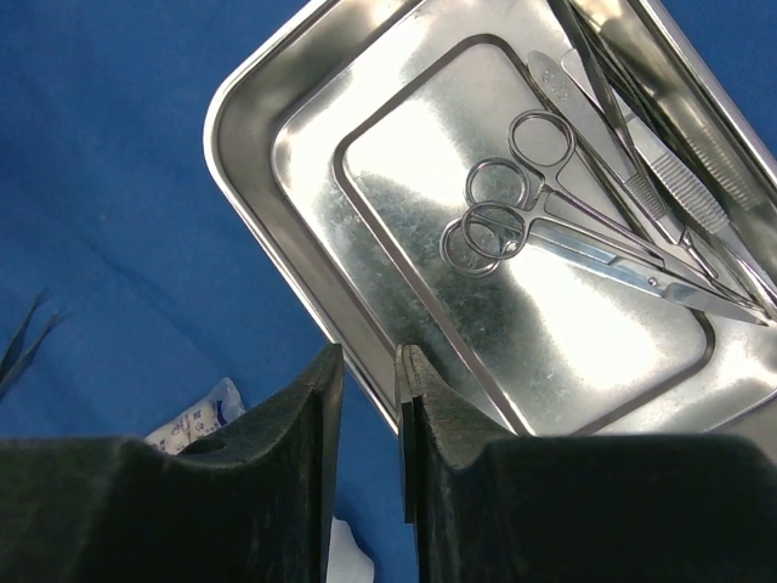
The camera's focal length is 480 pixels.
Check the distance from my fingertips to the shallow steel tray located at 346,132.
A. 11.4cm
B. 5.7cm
A.

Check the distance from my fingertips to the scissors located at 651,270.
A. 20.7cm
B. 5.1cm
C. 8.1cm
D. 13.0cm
D.

